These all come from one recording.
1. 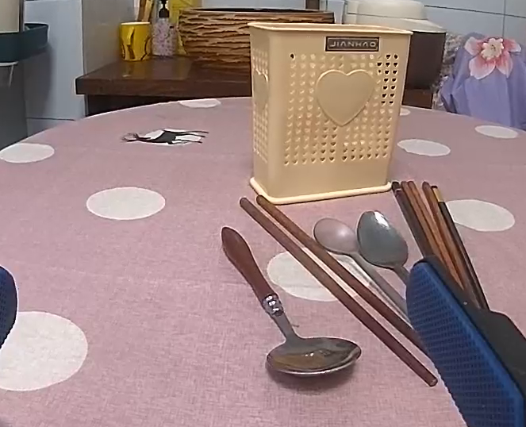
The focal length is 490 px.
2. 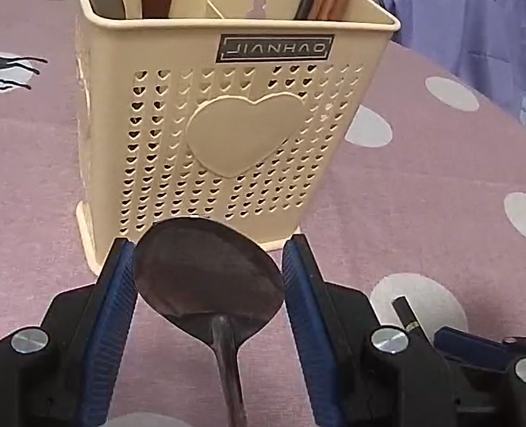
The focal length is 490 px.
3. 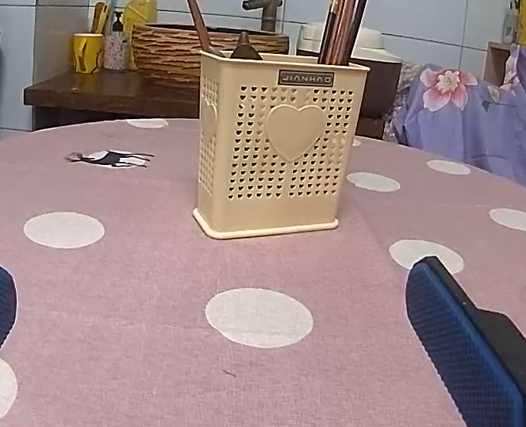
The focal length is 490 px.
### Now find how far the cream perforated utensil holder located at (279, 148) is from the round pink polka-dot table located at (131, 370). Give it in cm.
Around 22.6 centimeters.

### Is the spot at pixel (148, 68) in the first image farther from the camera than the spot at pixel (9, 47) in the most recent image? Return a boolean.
True

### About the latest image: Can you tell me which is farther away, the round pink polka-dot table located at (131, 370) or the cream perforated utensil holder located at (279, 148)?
The cream perforated utensil holder.

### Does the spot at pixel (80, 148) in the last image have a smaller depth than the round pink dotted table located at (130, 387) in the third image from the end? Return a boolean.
False

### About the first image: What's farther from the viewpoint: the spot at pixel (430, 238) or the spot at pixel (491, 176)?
The spot at pixel (491, 176).

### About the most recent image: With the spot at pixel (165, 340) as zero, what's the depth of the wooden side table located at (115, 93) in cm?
Around 69.1 centimeters.

